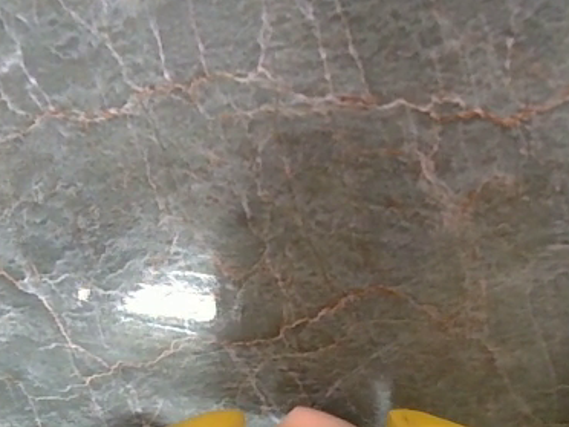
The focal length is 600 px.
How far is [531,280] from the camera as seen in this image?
8.2 centimetres

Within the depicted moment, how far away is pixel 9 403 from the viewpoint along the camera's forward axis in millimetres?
114

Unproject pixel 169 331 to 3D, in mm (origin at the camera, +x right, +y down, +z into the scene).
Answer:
(-19, 19, 100)

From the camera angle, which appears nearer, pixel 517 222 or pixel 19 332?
pixel 517 222

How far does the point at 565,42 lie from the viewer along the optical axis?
71 millimetres

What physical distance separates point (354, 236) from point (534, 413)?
0.129 feet

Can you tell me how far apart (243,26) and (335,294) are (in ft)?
0.13

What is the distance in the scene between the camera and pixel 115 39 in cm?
8.4

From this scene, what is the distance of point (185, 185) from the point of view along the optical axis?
90 millimetres

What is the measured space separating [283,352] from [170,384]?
0.072 feet

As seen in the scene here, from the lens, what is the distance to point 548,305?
0.272 ft

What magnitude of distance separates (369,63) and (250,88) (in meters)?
0.02

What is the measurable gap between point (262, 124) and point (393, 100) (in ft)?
0.06

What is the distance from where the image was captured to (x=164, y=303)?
3.85 inches

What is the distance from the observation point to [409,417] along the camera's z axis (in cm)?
8.5

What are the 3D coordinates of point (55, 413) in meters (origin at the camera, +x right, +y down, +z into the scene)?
(-0.042, 0.037, 0.112)

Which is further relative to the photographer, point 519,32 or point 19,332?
point 19,332

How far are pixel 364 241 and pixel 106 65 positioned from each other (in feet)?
0.15

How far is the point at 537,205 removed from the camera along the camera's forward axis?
3.08 inches

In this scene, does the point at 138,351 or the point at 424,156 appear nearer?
the point at 424,156

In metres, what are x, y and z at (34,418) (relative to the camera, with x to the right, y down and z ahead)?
(-0.047, 0.038, 0.114)
